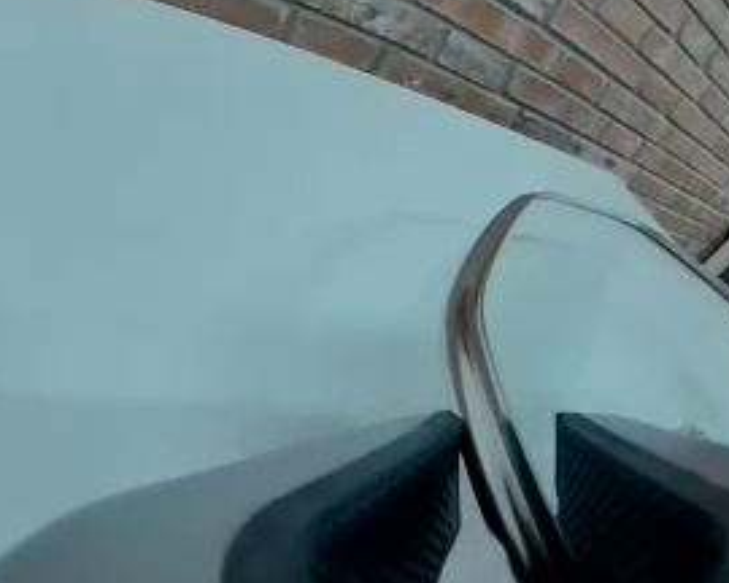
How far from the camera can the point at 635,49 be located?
488 mm

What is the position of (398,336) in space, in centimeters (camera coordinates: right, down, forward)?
(1.5, 2.1, 19.8)

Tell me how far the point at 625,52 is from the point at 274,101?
1.886 feet

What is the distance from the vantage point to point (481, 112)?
567mm

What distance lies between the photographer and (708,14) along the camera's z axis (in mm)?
426

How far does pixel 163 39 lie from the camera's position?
289 millimetres

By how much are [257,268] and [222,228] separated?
2.8cm

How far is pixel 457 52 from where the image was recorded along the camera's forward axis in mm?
488

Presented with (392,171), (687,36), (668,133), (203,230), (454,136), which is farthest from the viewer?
(668,133)

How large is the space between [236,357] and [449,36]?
49.7 centimetres

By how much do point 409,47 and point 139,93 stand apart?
36.8 cm

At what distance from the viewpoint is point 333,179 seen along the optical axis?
259 mm

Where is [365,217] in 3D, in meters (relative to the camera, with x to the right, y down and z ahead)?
(0.000, -0.044, 0.248)

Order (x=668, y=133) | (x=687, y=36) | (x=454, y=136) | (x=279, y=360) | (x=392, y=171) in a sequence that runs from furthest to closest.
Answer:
(x=668, y=133) → (x=687, y=36) → (x=454, y=136) → (x=392, y=171) → (x=279, y=360)

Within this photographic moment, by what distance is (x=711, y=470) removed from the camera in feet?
0.184

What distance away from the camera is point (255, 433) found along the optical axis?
0.148 m

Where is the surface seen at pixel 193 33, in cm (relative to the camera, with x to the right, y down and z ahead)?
(-15.8, -20.6, 31.1)

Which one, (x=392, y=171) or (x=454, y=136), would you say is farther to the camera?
(x=454, y=136)

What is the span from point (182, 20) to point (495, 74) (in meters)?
0.415

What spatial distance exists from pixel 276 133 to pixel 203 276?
13.1 centimetres

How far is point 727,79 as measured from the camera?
1.743 ft

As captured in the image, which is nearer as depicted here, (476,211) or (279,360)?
(279,360)

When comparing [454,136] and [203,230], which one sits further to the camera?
[454,136]
